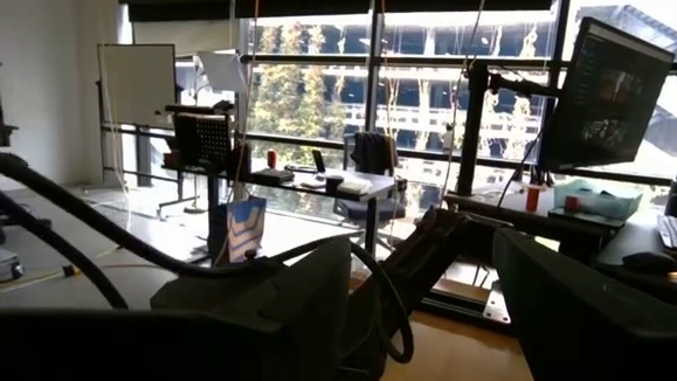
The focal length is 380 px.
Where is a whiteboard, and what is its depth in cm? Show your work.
Pixel: (136, 67)
Opposite edges: (137, 44), (137, 124)
Size in the image = 124 - 44 = 80 px
True size ~ 72.7 cm
Distance from the camera = focal length * true size / size in the image = 380 * 72.7 / 80 = 345.3 cm
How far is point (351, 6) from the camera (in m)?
3.41
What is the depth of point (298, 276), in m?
0.07
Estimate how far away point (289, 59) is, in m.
3.71
